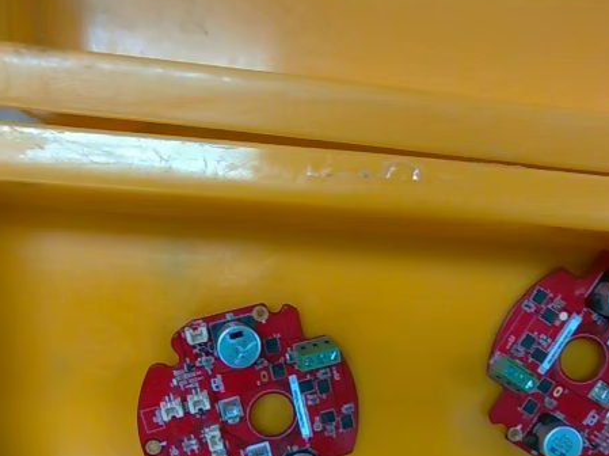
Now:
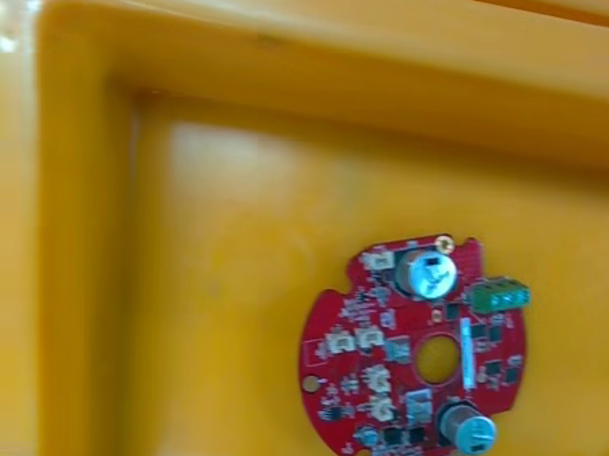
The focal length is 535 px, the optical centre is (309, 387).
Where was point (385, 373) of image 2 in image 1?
[217, 434]
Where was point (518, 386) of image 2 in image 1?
[357, 430]
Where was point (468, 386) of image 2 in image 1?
[306, 435]
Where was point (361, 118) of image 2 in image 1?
[163, 213]
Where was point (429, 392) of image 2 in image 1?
[268, 445]
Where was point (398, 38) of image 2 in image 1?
[124, 173]
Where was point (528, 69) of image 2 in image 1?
[243, 187]
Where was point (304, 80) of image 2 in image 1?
[82, 198]
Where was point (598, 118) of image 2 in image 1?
[334, 213]
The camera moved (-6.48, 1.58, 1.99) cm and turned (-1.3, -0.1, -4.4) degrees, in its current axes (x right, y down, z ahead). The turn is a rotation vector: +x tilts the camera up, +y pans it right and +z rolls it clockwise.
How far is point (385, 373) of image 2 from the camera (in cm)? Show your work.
Match in image 1: (217, 434)
Lens distortion: small
Corrected for the turn = (217, 434) rotated by (1.3, 0.1, 4.4) degrees = (215, 415)
Shift in x = 215 - 385 = -170 px
Pixels from centre = 215 - 309 = -94 px
Depth = (focal length × move right - pixels from centre × move ahead) / shift = (535 × (-6.48) - (-94) × 1.99) / (-170) = (-3466.8 - (-187.06)) / (-170) = -3279.74 / (-170) = 19.3 cm
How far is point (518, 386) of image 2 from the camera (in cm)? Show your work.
Match in image 1: (357, 430)
Lens distortion: small
Corrected for the turn = (357, 430) rotated by (1.3, 0.1, 4.4) degrees = (355, 421)
Shift in x = 355 - 518 = -163 px
Pixels from centre = 355 - 309 = 46 px
Depth = (focal length × move right - pixels from centre × move ahead) / shift = (535 × (-6.48) - 46 × 1.99) / (-163) = (-3466.8 - 91.54) / (-163) = -3558.34 / (-163) = 21.8 cm
